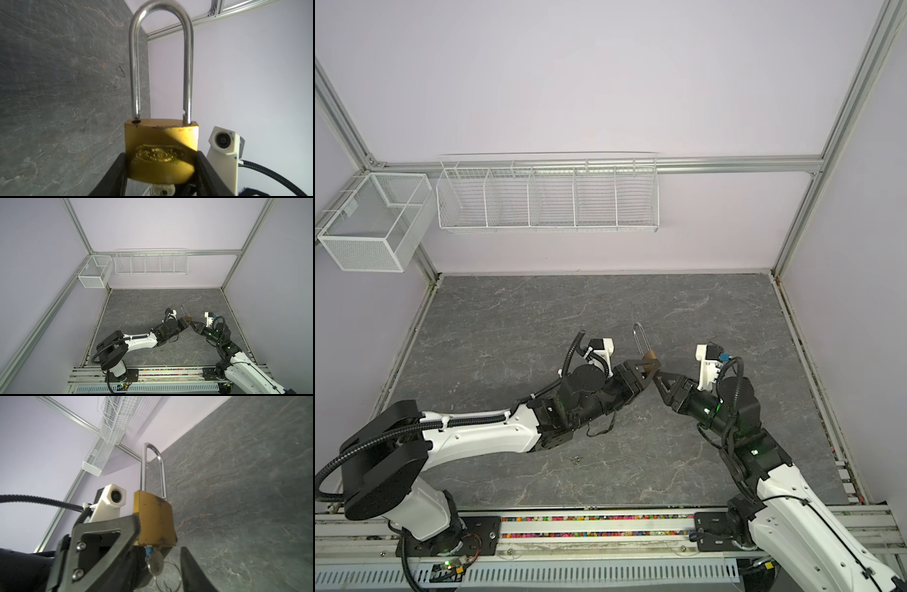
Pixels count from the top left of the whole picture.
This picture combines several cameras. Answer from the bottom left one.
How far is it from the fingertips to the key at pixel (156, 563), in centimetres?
0.7 cm

